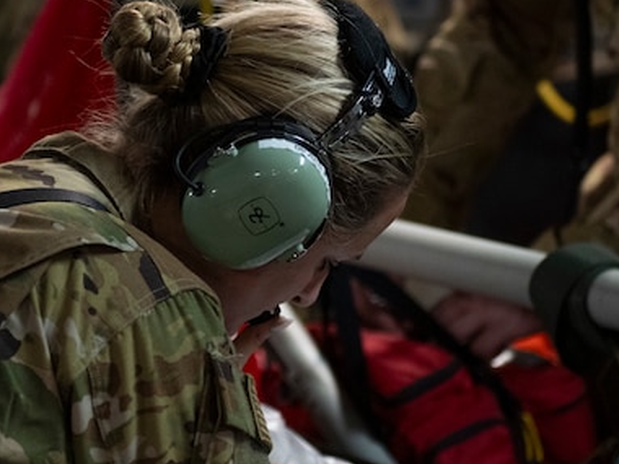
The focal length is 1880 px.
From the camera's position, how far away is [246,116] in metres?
1.50

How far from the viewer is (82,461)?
1.36 metres

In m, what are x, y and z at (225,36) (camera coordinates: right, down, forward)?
(-0.07, -0.16, 1.51)

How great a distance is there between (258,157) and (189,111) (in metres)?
0.11

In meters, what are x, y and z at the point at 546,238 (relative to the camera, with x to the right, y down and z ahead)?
(0.29, 0.01, 2.35)

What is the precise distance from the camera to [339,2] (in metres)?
1.60

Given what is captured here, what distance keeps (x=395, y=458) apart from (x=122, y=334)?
3.23 feet

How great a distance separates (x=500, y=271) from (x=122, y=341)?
2.64 ft

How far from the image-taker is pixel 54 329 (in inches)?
53.6

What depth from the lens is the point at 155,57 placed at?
149 centimetres

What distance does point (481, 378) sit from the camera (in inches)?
89.7

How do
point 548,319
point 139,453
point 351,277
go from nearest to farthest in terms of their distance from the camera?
point 139,453
point 548,319
point 351,277

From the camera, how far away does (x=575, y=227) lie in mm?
2328

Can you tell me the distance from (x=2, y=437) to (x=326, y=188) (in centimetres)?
32

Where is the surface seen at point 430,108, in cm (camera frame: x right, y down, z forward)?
(17, -17, 265)

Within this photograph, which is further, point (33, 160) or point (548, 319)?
point (548, 319)

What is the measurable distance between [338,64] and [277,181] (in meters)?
0.15

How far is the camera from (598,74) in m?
3.65

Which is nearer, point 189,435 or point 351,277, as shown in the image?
point 189,435

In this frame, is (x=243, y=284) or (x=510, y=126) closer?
(x=243, y=284)

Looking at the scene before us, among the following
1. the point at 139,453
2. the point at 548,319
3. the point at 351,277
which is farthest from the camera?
the point at 351,277

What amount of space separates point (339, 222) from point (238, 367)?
0.18 meters

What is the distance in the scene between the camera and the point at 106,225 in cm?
142
